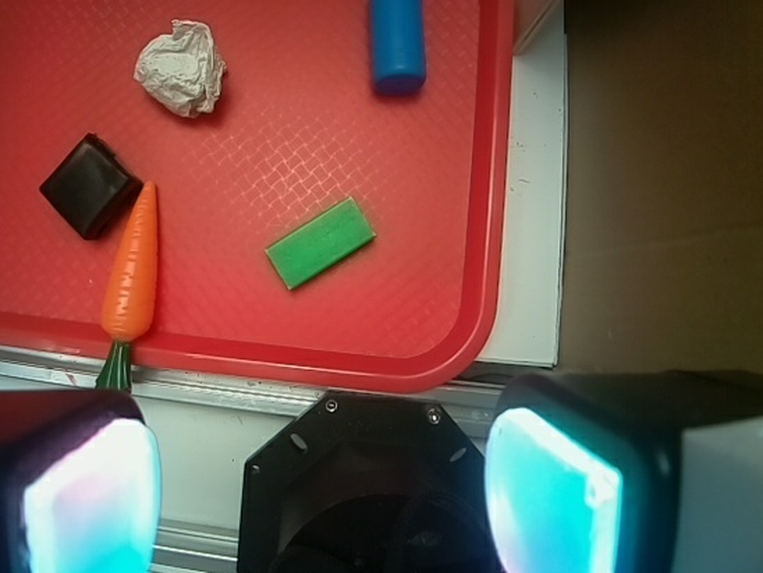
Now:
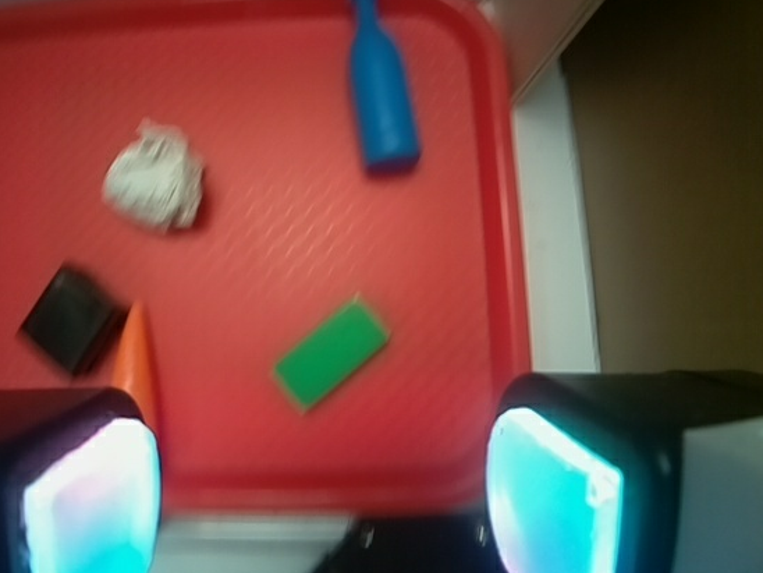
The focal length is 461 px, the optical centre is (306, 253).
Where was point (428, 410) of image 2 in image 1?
[400, 308]
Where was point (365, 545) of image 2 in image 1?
[330, 410]
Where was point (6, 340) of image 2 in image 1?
[27, 197]
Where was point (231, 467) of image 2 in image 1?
[218, 336]
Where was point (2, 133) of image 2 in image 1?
[44, 15]
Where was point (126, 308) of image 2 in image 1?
[140, 183]
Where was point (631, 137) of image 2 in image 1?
[613, 83]
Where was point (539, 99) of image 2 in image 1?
[539, 52]
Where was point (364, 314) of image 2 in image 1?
[355, 213]
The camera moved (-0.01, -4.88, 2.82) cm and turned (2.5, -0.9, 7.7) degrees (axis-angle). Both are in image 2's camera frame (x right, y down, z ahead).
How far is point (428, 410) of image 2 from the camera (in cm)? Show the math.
In image 1: (400, 308)
Lens distortion: small
With the camera's turn undone = (400, 308) rotated by (-2.5, 0.9, -7.7) degrees = (416, 315)
Shift in y = 315 − 410 = -95 px
Pixels from centre = 315 − 253 = 62 px
Depth = (focal length × move down − pixels from centre × move ahead) ÷ shift = (461 × (-4.88) − 62 × 2.82) ÷ (-95) = (-2249.68 − 174.84) ÷ (-95) = -2424.52 ÷ (-95) = 25.5 cm
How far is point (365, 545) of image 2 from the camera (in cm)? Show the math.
In image 1: (330, 410)
Lens distortion: too large to triangulate
Depth by eye ≈ 23.0 cm
